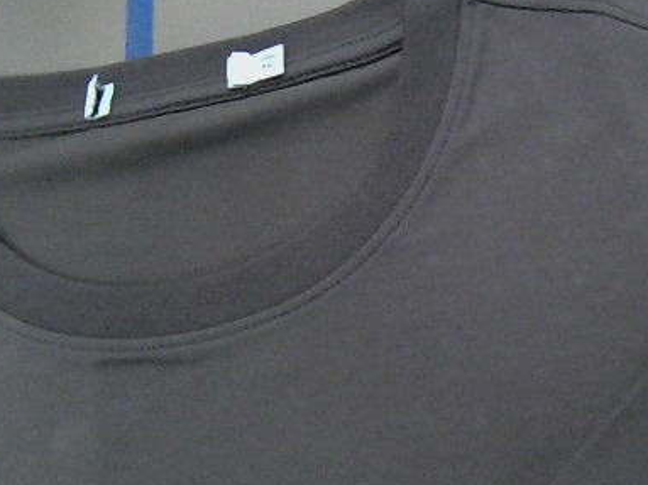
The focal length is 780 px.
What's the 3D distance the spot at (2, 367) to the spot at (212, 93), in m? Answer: 0.11 meters
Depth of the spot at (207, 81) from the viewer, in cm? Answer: 26 centimeters
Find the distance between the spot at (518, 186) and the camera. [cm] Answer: 22 centimeters
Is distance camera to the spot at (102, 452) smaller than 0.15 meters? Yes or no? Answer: no
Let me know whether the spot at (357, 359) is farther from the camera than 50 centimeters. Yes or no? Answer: no
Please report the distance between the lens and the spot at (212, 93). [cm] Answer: 26 centimeters
